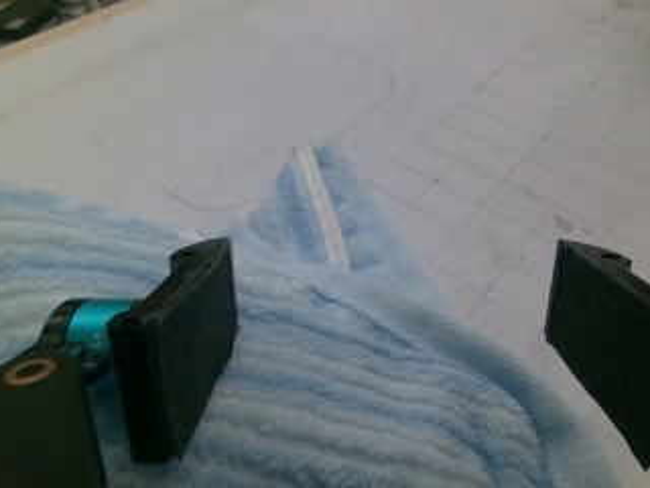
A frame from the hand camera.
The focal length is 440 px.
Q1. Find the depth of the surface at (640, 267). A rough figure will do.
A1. roughly 16 centimetres

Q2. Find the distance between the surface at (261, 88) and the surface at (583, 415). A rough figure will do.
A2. roughly 23 centimetres

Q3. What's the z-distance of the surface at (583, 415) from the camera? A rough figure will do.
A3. roughly 11 centimetres

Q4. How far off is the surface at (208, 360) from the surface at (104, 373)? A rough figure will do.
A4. roughly 2 centimetres

